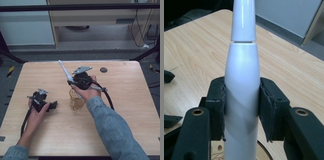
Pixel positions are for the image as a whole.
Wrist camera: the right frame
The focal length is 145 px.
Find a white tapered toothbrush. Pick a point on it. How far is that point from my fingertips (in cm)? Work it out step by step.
Where the fingertips would meet: at (240, 88), depth: about 11.2 cm
White tapered toothbrush: at (242, 100), depth: about 8.6 cm
Forward = object depth - fingertip depth = 8.6 - 11.2 = -2.6 cm
Right of the fingertips: about -0.1 cm
Down from the fingertips: about 0.6 cm
Total distance = sqrt(forward^2 + right^2 + down^2) = sqrt((-2.6)^2 + (-0.1)^2 + 0.6^2) = 2.7 cm
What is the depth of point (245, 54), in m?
0.082
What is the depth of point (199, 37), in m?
0.399
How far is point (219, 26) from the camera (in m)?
0.432
